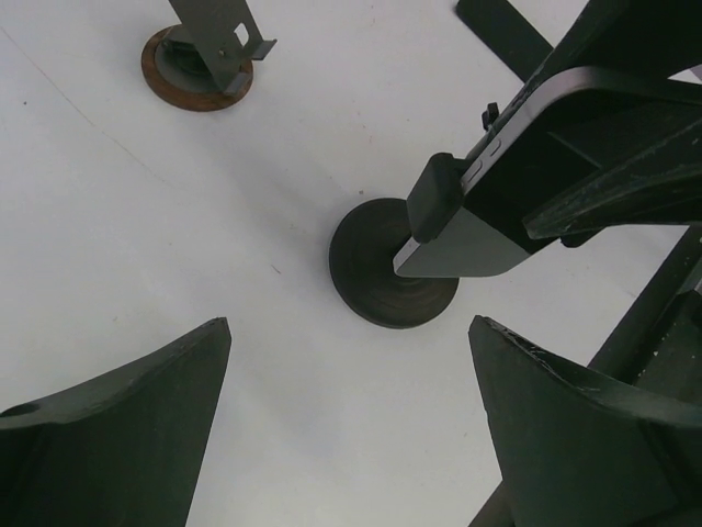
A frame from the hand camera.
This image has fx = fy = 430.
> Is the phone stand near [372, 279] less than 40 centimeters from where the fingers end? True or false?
True
